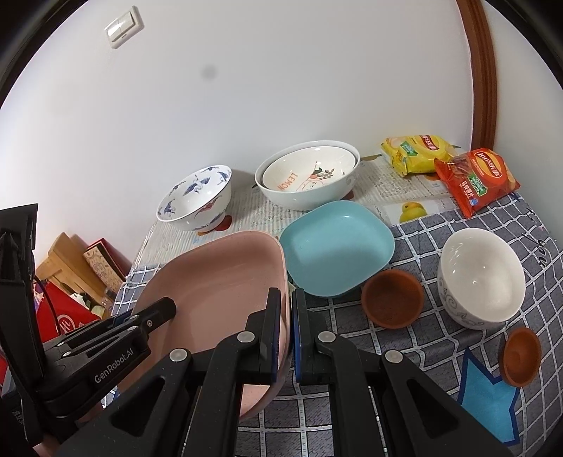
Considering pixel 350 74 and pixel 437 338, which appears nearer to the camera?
pixel 437 338

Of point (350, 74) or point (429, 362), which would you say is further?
point (350, 74)

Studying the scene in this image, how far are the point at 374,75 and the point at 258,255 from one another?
46.6 cm

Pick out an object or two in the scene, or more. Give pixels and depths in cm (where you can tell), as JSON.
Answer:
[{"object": "blue plate", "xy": [338, 250], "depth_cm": 30.4}, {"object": "white bowl", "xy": [482, 278]}]

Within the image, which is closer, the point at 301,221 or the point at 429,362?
the point at 429,362

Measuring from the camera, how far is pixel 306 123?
42.7cm

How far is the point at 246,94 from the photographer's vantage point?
0.374m

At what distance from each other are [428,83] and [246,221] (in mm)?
549

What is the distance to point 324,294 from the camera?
0.853 ft

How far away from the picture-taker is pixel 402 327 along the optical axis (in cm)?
18.3

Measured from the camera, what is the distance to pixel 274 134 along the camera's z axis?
17.35 inches

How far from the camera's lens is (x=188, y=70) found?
317 millimetres

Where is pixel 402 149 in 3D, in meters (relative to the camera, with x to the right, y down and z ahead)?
(0.229, -0.179, 0.359)

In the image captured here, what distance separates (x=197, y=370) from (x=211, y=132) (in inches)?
18.99

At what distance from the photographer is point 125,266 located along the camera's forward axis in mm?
688

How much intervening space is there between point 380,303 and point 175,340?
21.4cm

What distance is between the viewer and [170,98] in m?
0.354

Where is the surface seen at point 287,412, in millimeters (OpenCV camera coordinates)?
(1, 181, 174)
